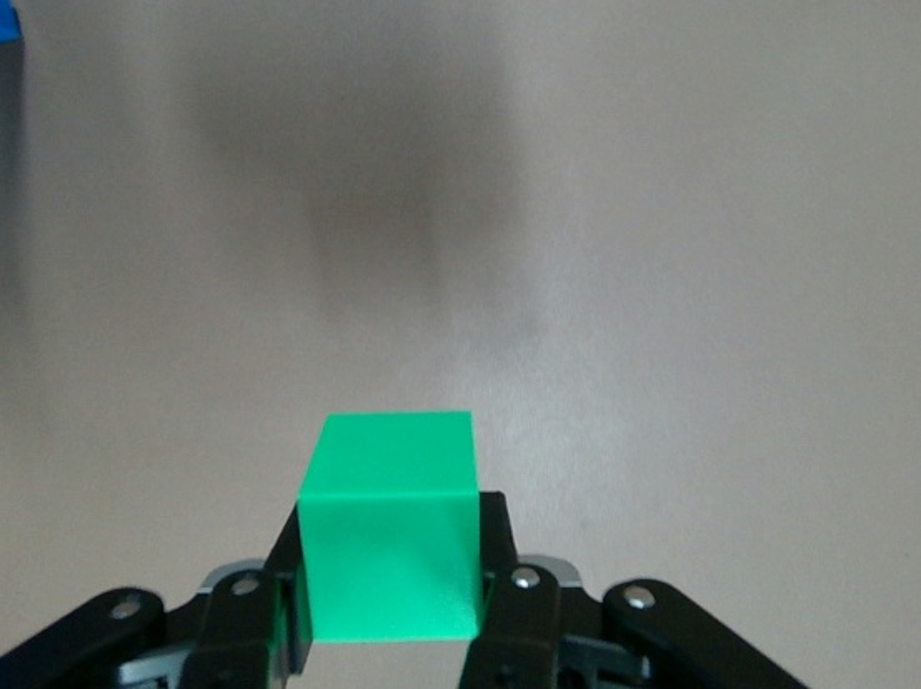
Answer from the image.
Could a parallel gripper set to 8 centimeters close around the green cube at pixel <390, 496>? Yes.
